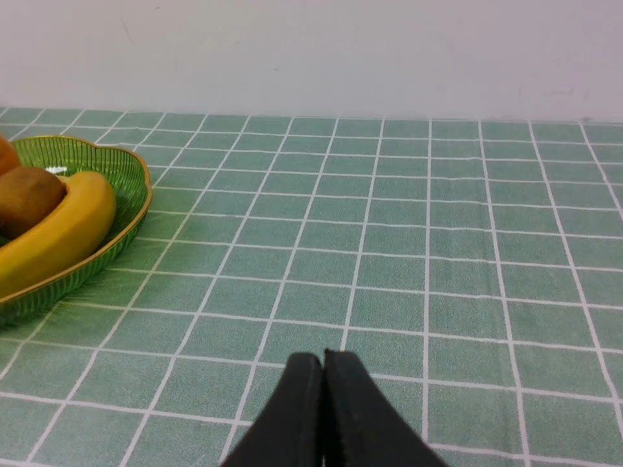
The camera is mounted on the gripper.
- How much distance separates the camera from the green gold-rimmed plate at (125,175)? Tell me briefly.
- Roughly 48.8 cm.
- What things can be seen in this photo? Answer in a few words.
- A green dish of fruit-like items, a tiled surface, a pale wall and a dark gripper
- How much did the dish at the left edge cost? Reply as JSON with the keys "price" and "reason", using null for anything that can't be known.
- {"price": null, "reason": "The photo can't show what the dish cost."}
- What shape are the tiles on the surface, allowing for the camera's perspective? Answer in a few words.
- Rectangular, four-sided
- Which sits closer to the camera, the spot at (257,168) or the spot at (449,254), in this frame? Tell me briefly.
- Closer: the spot at (449,254)
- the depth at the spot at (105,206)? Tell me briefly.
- Its depth is about 43.3 cm.
